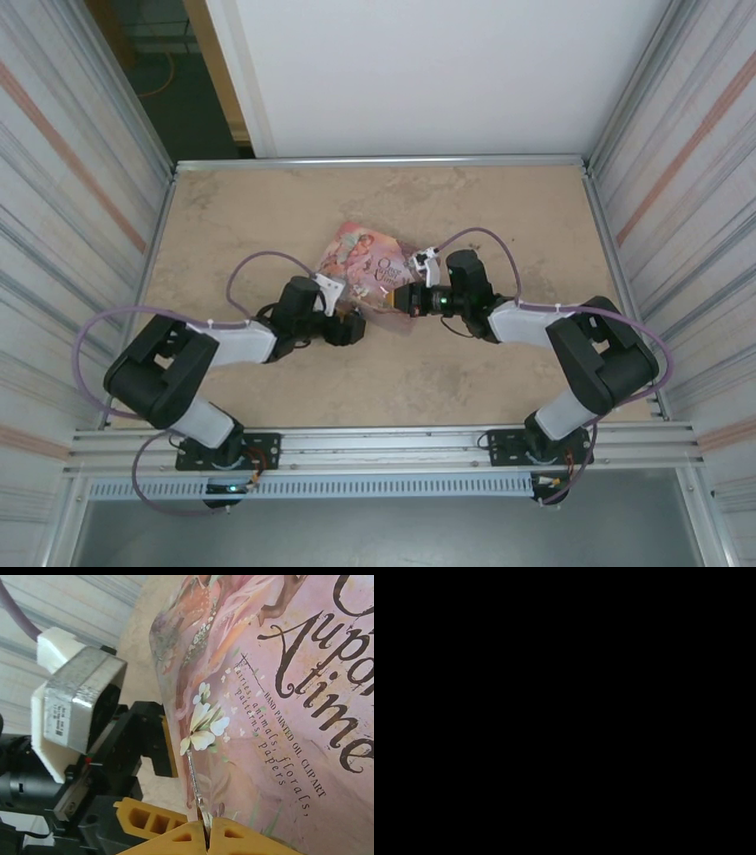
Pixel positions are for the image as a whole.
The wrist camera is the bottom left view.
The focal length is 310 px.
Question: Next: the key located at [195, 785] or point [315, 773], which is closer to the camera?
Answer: point [315, 773]

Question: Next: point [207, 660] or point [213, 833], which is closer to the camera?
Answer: point [213, 833]

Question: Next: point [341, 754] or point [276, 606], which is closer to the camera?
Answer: point [341, 754]

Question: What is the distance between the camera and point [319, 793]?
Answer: approximately 87 mm

